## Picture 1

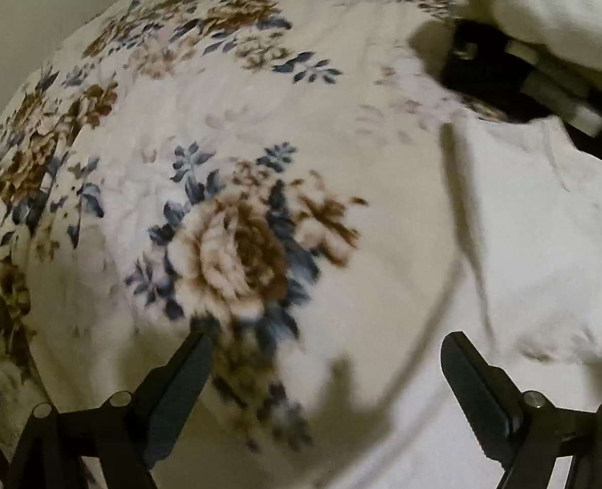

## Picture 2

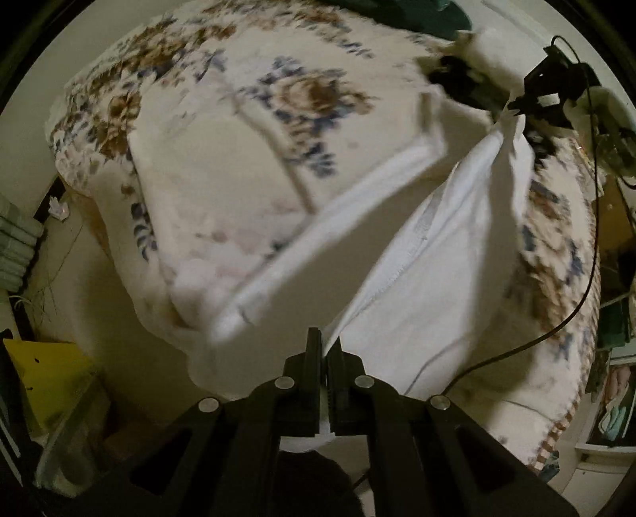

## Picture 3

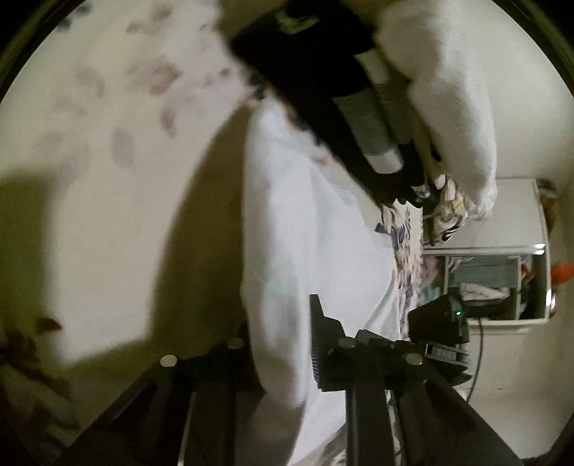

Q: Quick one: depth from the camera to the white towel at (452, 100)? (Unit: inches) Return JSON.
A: {"answer_in": 3.9}
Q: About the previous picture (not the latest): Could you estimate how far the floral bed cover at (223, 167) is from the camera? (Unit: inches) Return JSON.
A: {"answer_in": 8.9}
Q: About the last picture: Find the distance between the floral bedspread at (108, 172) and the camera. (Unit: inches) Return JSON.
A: {"answer_in": 2.7}
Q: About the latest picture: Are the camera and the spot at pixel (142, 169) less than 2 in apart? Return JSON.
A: {"answer": false}
